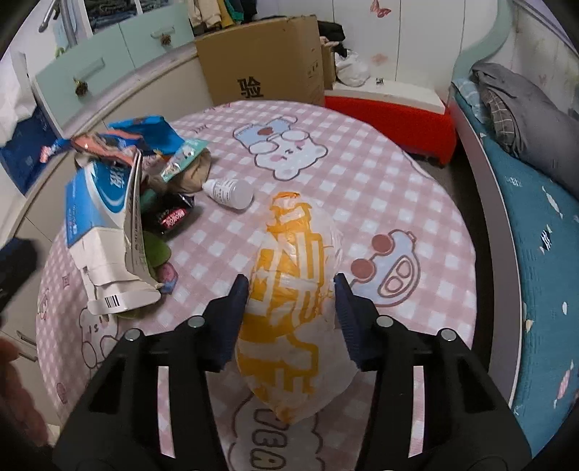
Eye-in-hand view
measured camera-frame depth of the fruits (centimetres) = fruits not visible
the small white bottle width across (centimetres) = 2.4
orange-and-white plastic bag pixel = <293, 290>
